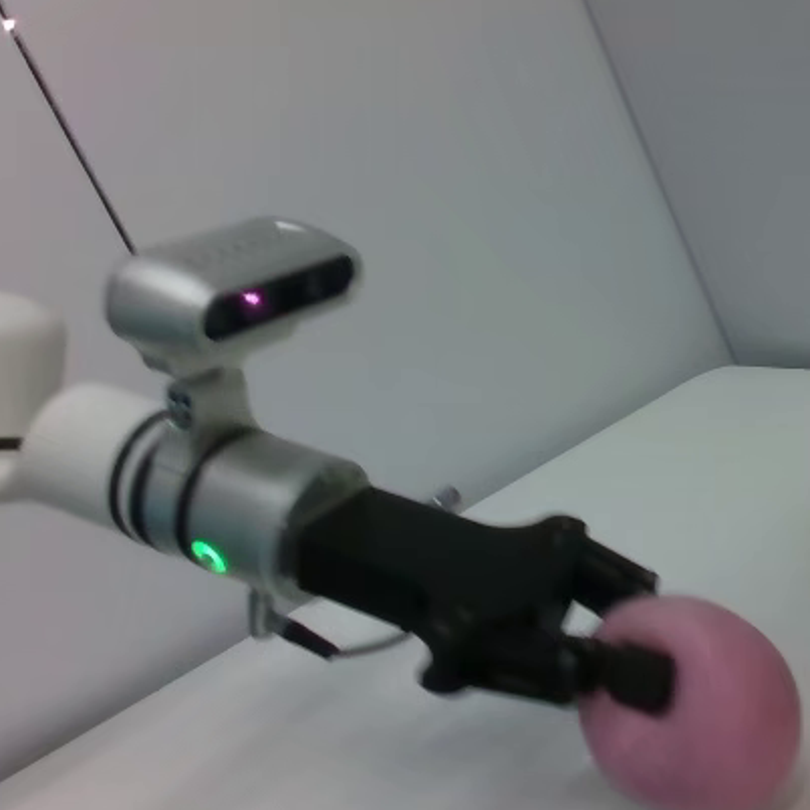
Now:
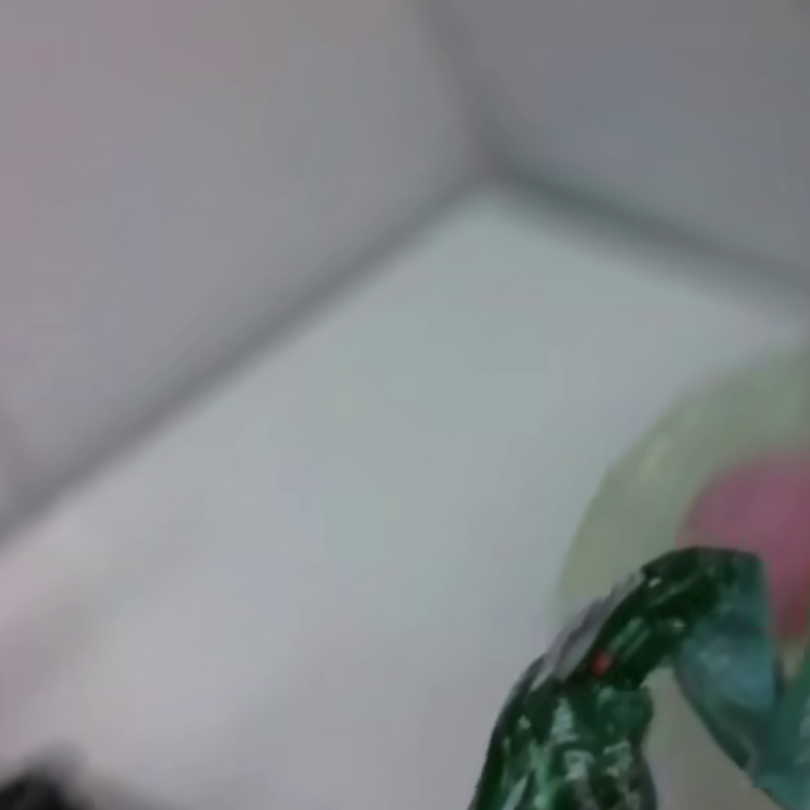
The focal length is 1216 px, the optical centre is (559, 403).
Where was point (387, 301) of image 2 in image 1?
[657, 406]
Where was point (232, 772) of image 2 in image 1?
[508, 720]
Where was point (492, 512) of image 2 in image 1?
[763, 524]
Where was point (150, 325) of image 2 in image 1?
[446, 410]
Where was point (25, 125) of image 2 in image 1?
[367, 222]
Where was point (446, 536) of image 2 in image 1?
[716, 545]
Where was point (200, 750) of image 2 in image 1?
[477, 708]
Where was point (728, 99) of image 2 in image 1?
out of view
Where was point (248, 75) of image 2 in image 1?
[551, 198]
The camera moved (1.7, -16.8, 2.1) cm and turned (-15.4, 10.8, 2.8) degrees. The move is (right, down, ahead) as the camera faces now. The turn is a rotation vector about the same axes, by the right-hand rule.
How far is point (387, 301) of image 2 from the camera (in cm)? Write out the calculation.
In image 1: (657, 406)
Lens distortion: small
Corrected for the turn = (657, 406) rotated by (15.4, -10.8, -2.8) degrees = (417, 71)
Disparity in y = 71 - 301 = -230 px
Pixels from centre = 71 - 403 = -332 px
Depth = (focal length * move down - pixels from centre * move ahead) / disparity = (1216 * (-16.8) - (-332) * 2.1) / (-230) = (-20428.8 - (-697.2)) / (-230) = -19731.6 / (-230) = 85.8 cm
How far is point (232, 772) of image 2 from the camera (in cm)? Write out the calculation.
In image 1: (508, 720)
Lens distortion: small
Corrected for the turn = (508, 720) rotated by (15.4, -10.8, -2.8) degrees = (286, 397)
Disparity in y = 397 - 772 = -375 px
Pixels from centre = 397 - 403 = -6 px
Depth = (focal length * move down - pixels from centre * move ahead) / disparity = (1216 * (-16.8) - (-6) * 2.1) / (-375) = (-20428.8 - (-12.6)) / (-375) = -20416.2 / (-375) = 54.4 cm
